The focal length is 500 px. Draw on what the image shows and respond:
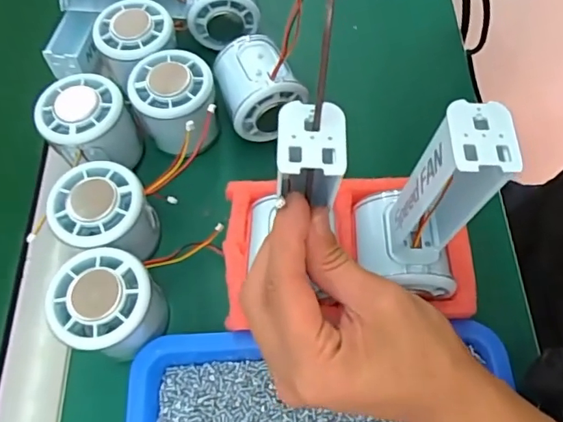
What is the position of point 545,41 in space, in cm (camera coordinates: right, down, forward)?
(35.4, -22.8, 67.1)

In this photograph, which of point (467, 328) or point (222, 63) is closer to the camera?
point (467, 328)

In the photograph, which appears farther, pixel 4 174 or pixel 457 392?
pixel 4 174

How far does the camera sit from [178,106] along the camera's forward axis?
1.084ft

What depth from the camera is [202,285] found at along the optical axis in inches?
14.00

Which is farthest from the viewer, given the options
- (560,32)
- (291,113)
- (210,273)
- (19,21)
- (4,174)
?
(4,174)

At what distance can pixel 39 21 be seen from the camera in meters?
1.92

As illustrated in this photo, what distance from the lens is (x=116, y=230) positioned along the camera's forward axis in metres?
0.29

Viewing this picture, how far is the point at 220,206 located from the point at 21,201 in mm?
1977

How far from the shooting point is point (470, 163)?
0.609ft

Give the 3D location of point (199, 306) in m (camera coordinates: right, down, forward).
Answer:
(-0.058, 0.068, 0.353)

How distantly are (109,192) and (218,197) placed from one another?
0.277 feet

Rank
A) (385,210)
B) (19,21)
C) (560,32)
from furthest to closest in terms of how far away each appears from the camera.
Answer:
1. (19,21)
2. (560,32)
3. (385,210)

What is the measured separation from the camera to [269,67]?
346 millimetres

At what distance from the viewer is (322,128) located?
7.60 inches

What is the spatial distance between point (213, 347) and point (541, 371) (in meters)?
0.18

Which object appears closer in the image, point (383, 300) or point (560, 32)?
point (383, 300)

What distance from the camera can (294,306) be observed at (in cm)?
19.2

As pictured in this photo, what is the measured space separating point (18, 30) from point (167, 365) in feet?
6.50

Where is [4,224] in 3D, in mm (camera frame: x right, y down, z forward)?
(-1132, 55, 2047)

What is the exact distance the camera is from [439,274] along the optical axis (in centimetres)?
26.8

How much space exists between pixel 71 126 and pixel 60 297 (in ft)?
0.37

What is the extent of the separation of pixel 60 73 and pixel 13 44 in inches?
70.91
